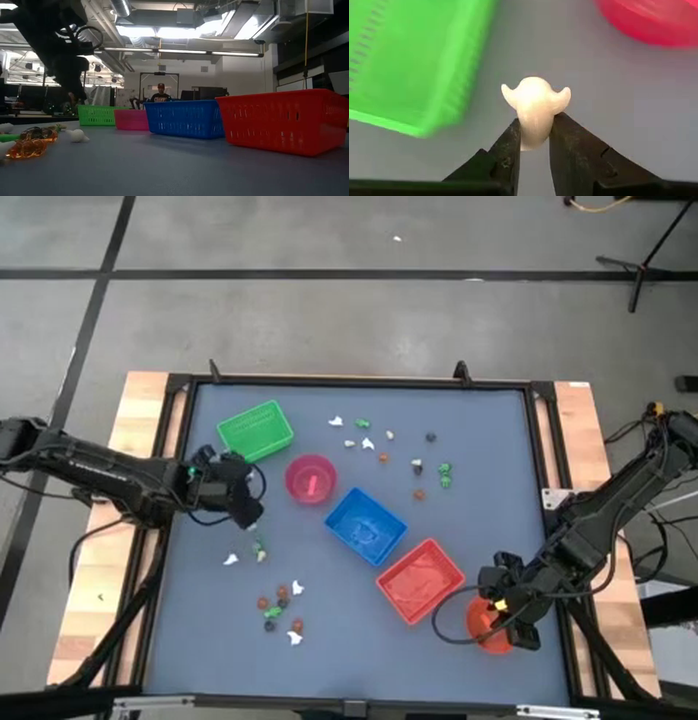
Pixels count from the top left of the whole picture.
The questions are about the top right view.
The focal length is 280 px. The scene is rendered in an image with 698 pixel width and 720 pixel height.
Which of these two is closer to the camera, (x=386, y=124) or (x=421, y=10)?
(x=386, y=124)

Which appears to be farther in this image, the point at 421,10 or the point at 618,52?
the point at 421,10

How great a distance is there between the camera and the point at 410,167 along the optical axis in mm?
191

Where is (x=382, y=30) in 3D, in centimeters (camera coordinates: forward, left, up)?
(21.5, 11.6, 5.5)

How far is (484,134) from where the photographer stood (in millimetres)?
189

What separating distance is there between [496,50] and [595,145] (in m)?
0.14

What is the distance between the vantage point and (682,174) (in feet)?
0.55

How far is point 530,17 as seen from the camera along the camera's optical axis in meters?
0.21

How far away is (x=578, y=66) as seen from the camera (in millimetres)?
191

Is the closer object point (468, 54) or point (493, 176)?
point (493, 176)

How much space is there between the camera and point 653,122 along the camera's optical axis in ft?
0.57

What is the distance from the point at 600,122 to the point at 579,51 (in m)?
0.05

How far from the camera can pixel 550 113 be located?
4.17 inches

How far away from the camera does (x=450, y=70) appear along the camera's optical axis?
144 mm

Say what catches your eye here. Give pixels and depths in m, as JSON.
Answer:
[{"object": "green slatted square tray", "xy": [392, 49], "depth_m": 0.214}, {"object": "small white ghost-shaped trinket", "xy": [535, 106], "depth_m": 0.105}]

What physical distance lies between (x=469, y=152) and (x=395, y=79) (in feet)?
0.27

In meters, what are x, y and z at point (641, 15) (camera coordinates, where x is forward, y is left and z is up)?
(0.151, -0.062, 0.044)

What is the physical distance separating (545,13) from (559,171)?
0.477ft
